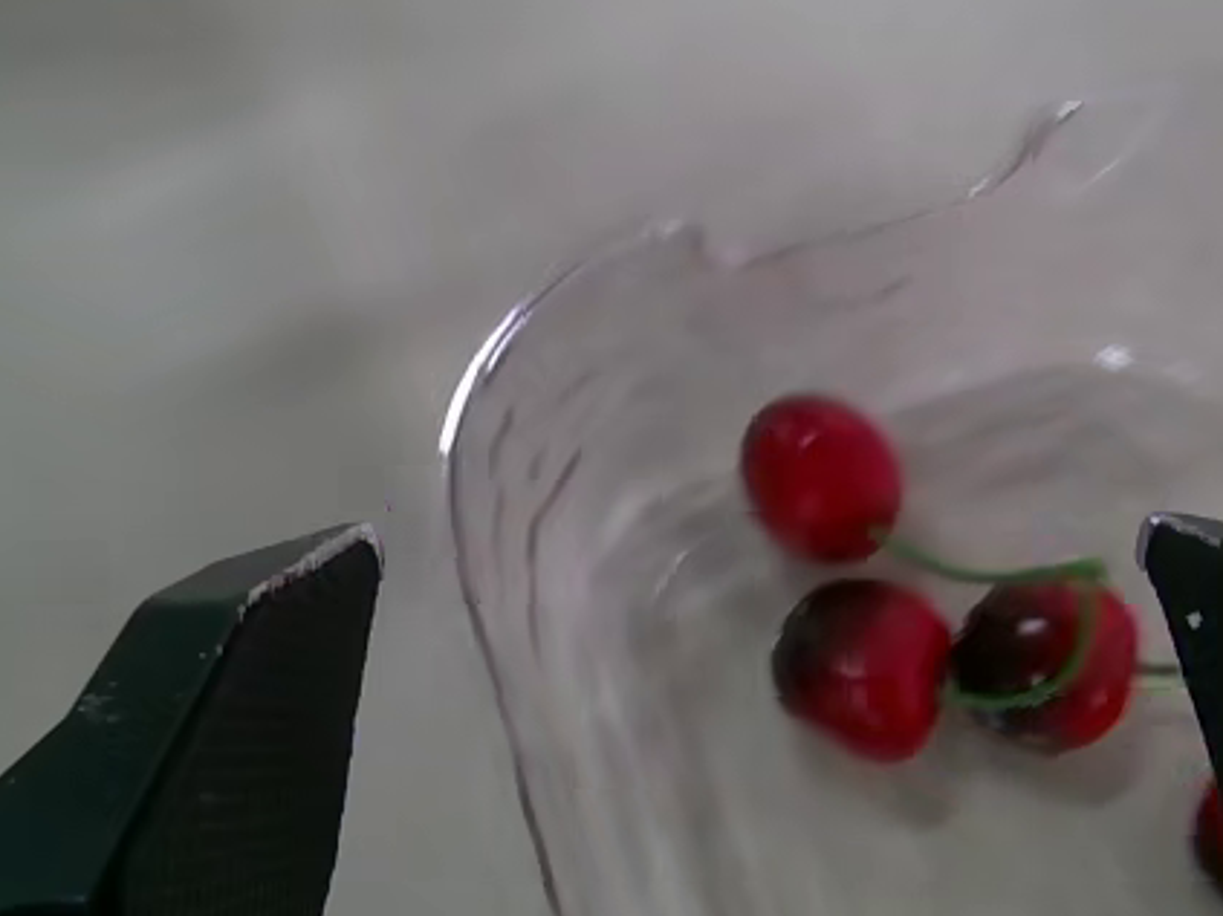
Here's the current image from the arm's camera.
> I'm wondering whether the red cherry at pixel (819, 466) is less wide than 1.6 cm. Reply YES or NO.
NO
